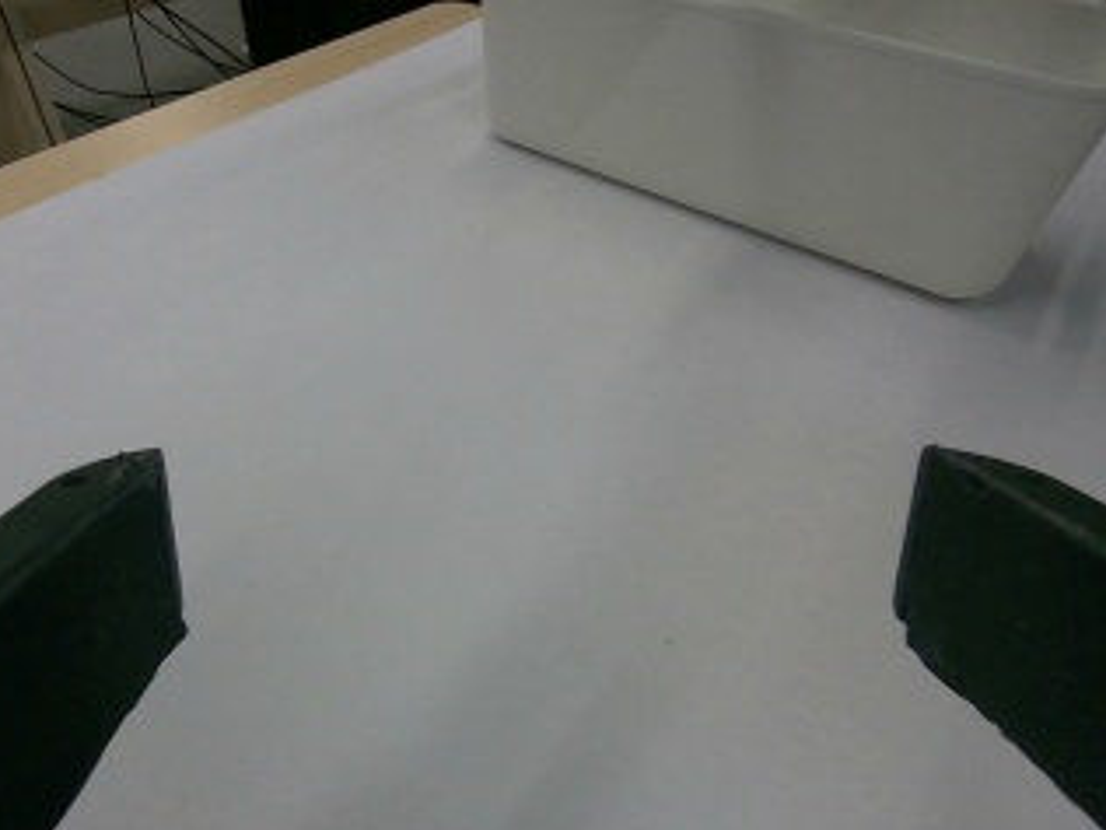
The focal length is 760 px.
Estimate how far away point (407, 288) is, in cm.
32.7
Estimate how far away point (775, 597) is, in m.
0.222
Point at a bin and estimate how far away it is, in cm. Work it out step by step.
Position in the image: (817, 134)
Endpoints: (526, 150), (1093, 150)
Size in pixels = 1093 - 526 = 567 px
Real size ≈ 24.4 cm
Distance from the camera = focal length · real size / size in pixels = 760 · 24.4 / 567 = 32.7 cm
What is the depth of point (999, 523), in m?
0.079
